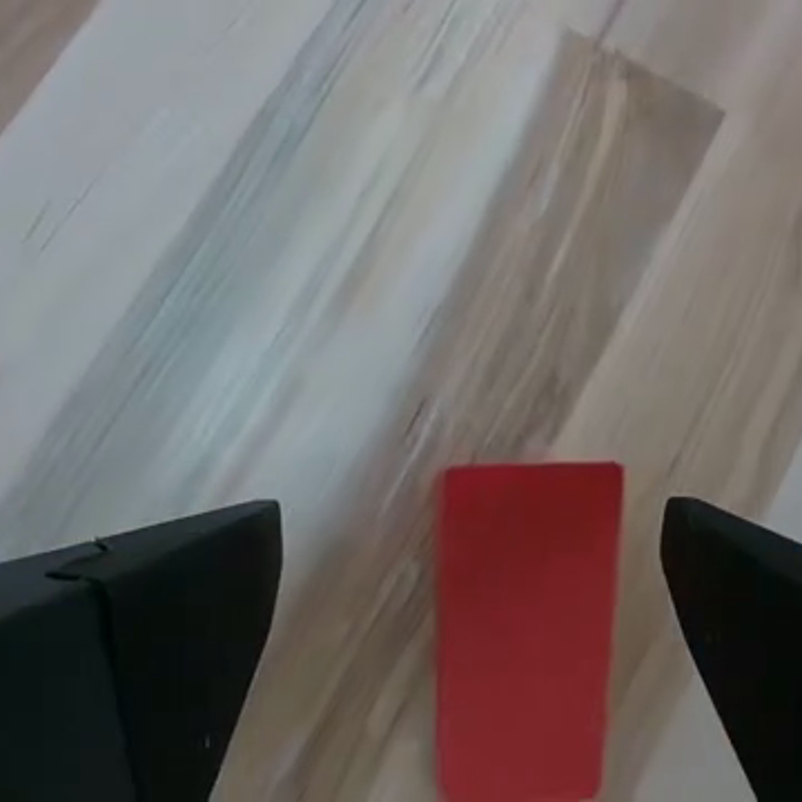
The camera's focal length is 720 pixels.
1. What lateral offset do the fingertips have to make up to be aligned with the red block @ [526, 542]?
right: 1.3 centimetres
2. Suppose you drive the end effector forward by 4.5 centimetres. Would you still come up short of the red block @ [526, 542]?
no
